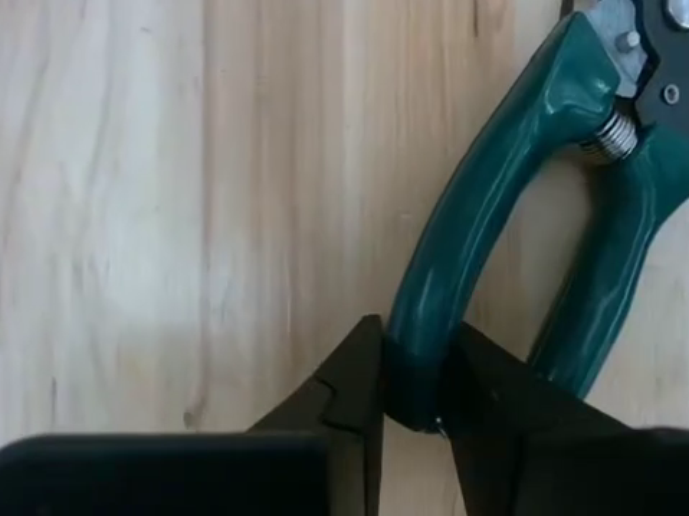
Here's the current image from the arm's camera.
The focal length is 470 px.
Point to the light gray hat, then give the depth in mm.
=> No light gray hat in view, so I can't say.
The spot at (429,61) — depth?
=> Roughly 122 mm.
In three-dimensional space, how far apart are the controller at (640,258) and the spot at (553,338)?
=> I can't answer that: there isn't a controller in the photo.
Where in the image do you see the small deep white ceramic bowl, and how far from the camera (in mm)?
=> I'd need a view that shows the small deep white ceramic bowl, and this one doesn't.
